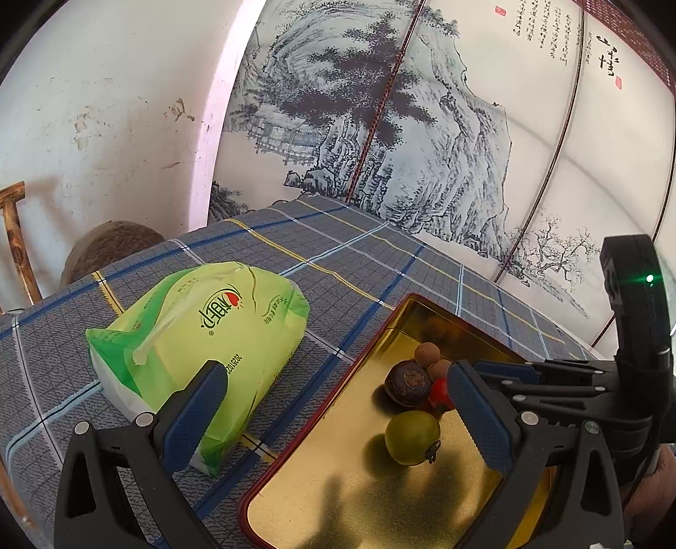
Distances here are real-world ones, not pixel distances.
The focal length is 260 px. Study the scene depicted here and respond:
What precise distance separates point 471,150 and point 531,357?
51.2cm

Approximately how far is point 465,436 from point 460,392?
13.2 cm

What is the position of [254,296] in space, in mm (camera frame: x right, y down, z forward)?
(-49, 13, 151)

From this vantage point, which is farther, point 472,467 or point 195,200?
point 195,200

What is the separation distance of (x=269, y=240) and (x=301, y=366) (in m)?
0.210

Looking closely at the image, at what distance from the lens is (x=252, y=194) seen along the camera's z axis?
78.8 centimetres

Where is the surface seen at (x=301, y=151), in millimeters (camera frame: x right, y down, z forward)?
(-102, -351, 687)

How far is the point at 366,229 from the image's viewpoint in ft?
1.740

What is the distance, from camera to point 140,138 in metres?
0.525

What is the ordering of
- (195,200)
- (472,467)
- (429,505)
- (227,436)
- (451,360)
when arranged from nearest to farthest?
(227,436) → (429,505) → (472,467) → (451,360) → (195,200)

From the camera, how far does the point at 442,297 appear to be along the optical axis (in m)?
0.377

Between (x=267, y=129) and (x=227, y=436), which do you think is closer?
(x=227, y=436)

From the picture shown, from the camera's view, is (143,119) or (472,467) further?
(143,119)

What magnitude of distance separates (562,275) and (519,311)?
315 millimetres

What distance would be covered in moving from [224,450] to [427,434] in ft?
0.367

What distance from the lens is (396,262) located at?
0.431 metres

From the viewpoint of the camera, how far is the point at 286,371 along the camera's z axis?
0.181m

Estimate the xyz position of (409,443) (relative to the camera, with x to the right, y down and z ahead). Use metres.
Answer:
(0.042, 0.098, 0.127)

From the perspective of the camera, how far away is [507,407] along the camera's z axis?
0.216 feet

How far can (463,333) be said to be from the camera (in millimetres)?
231

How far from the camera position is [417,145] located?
59.7 centimetres

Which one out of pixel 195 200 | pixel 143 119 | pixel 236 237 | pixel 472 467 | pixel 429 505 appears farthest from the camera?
pixel 195 200

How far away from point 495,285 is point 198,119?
1.007 meters
